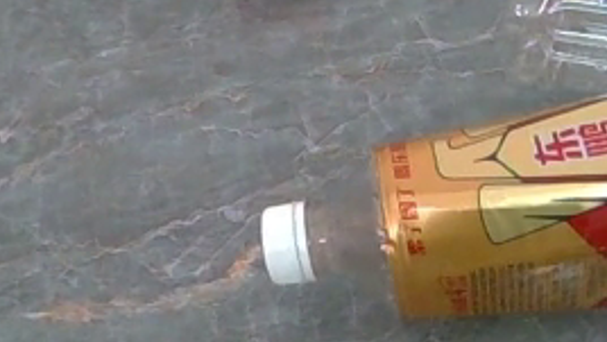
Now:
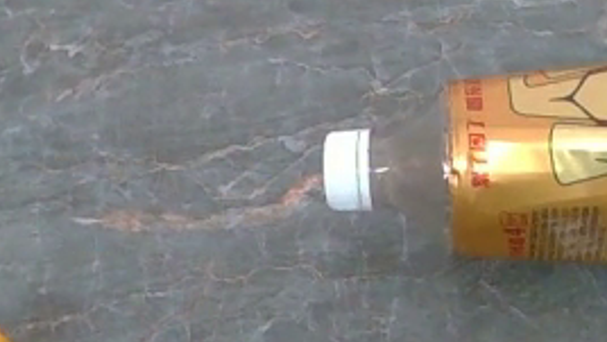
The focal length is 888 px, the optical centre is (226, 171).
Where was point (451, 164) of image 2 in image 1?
[386, 233]
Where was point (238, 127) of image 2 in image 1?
[178, 201]
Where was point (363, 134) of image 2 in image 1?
[298, 207]
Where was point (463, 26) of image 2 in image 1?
[387, 74]
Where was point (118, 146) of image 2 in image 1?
[60, 232]
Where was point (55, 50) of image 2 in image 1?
out of view
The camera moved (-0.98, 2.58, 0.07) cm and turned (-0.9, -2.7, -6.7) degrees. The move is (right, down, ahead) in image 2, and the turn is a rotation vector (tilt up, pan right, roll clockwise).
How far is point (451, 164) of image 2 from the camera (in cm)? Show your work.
Match in image 1: (386, 233)
Lens distortion: small
Corrected for the turn = (386, 233) rotated by (0.9, 2.7, 6.7) degrees = (422, 240)
Shift in y = 240 - 164 = 76 px
Pixels from centre = 240 - 171 = 69 px
Depth = (focal length * move down - pixels from centre * move ahead) / shift = (888 * 2.58 - 69 * 0.07) / 76 = (2291.04 - 4.83) / 76 = 2286.21 / 76 = 30.1 cm
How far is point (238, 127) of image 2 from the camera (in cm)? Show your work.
Match in image 1: (178, 201)
Lens distortion: small
Corrected for the turn = (178, 201) rotated by (0.9, 2.7, 6.7) degrees = (217, 184)
Shift in y = 184 - 127 = 57 px
Pixels from centre = 184 - 171 = 13 px
Depth = (focal length * move down - pixels from centre * move ahead) / shift = (888 * 2.58 - 13 * 0.07) / 57 = (2291.04 - 0.91) / 57 = 2290.13 / 57 = 40.2 cm
